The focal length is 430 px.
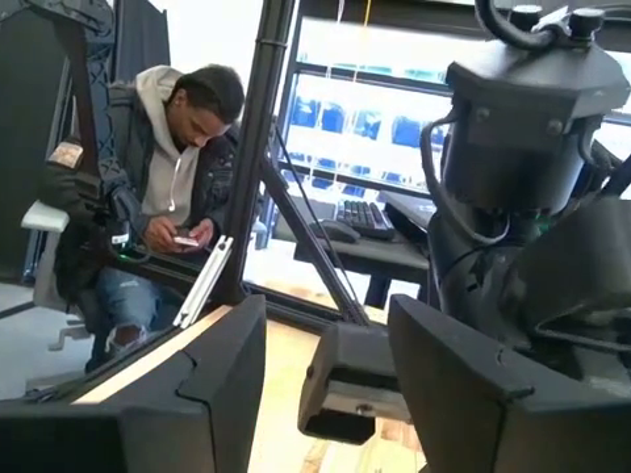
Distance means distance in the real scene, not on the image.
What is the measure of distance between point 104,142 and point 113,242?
0.546ft

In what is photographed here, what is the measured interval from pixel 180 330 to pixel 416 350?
504mm

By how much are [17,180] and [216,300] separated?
220.4 centimetres

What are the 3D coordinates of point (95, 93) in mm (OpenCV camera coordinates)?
(-335, -217, 626)

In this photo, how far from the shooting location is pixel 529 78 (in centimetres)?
16.9

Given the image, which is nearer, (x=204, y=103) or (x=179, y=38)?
(x=204, y=103)

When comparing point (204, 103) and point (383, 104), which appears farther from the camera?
point (383, 104)

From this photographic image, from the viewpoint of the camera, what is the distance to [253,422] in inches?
3.49

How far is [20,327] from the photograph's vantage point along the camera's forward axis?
1.867 m

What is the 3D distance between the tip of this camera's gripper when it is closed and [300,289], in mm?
664

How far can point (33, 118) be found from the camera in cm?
215.9

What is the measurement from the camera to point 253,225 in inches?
25.02

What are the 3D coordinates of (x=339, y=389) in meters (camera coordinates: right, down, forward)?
(0.008, 0.054, 0.151)

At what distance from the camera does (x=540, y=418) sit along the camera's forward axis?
0.053 meters

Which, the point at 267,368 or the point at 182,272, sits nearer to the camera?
the point at 267,368

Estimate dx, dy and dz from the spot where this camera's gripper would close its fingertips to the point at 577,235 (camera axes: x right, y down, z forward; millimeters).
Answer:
(85, -19, 40)

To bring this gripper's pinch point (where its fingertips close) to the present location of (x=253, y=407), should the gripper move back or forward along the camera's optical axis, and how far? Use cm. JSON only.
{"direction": "back", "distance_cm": 2.2}

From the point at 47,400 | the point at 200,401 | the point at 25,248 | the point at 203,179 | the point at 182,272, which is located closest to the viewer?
the point at 200,401

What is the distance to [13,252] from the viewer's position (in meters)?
2.301

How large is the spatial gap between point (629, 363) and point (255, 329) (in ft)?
0.494

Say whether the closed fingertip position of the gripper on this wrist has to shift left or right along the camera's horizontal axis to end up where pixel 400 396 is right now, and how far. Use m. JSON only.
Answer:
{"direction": "right", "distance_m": 0.025}

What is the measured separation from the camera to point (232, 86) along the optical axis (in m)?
1.209

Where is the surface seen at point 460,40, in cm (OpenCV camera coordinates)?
(90.5, -123.1, 269.4)

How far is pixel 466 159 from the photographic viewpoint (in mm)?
192

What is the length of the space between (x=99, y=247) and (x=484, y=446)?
744mm

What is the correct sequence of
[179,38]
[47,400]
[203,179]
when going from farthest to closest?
[179,38], [203,179], [47,400]

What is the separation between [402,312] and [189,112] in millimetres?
1234
